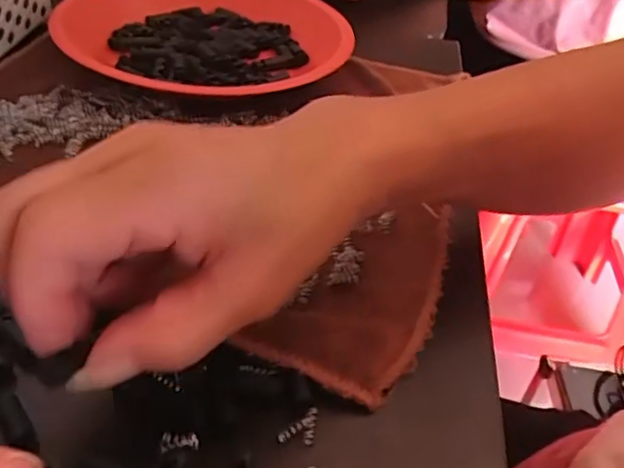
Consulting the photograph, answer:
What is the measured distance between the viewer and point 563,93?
280mm

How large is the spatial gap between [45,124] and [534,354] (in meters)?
0.969

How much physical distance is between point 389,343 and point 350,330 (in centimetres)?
1.7

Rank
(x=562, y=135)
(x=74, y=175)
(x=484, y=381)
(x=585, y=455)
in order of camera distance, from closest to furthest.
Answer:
(x=74, y=175)
(x=562, y=135)
(x=484, y=381)
(x=585, y=455)

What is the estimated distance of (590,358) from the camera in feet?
3.661

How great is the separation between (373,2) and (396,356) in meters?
0.397

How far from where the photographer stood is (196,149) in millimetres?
189

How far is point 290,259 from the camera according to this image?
201mm

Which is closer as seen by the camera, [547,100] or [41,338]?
[41,338]

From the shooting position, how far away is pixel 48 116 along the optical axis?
36.5 centimetres

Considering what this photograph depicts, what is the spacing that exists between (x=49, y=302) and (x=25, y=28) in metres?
0.328

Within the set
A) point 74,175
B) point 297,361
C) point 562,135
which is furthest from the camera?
point 562,135

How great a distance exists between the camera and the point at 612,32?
0.785 meters

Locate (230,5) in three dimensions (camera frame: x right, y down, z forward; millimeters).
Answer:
(-64, -177, 486)

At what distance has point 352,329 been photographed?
10.66 inches

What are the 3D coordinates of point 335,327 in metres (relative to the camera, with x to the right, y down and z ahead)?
(0.009, 0.039, 0.271)

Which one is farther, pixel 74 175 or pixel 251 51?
pixel 251 51

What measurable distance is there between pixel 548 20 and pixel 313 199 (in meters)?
0.748

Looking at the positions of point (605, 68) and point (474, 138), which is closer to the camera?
point (474, 138)

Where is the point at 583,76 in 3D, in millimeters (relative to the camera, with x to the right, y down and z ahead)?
(124, -72, 294)

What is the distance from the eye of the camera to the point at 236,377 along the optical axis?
0.245m

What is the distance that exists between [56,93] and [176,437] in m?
0.247

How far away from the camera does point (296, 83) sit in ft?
1.222
